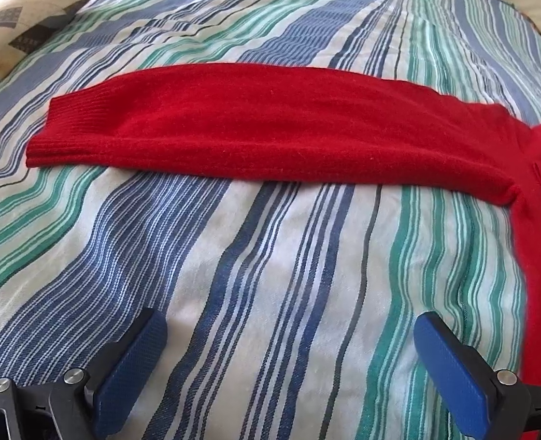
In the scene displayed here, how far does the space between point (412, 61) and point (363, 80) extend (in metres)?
0.129

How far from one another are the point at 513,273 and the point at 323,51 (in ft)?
0.753

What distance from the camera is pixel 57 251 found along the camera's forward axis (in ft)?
0.342

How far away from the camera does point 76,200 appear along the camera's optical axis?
0.123m

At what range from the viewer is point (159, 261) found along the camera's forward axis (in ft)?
0.366

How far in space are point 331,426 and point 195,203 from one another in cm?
10.5

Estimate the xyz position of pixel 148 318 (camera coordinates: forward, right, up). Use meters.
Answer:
(0.090, -0.041, -0.032)

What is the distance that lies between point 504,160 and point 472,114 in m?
0.055

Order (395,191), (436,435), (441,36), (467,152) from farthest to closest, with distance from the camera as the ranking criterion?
1. (441,36)
2. (467,152)
3. (395,191)
4. (436,435)

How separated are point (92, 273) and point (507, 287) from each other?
0.663 ft

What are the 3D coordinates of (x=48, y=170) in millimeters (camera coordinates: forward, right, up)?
(131, -124, 28)

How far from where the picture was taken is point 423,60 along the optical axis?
275 mm

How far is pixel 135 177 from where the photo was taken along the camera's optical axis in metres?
0.134

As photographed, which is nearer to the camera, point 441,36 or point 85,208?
point 85,208

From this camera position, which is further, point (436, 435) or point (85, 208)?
point (85, 208)

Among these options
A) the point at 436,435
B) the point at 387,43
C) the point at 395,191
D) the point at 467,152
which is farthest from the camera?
the point at 387,43

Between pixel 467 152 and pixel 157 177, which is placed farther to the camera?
pixel 467 152

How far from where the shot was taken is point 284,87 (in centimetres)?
17.6

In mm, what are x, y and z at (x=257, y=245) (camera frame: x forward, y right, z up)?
(121, -5, -10)

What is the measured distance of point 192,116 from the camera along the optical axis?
154mm

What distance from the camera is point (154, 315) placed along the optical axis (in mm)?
92

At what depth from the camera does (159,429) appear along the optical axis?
0.246 ft

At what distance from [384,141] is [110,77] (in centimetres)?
18.9
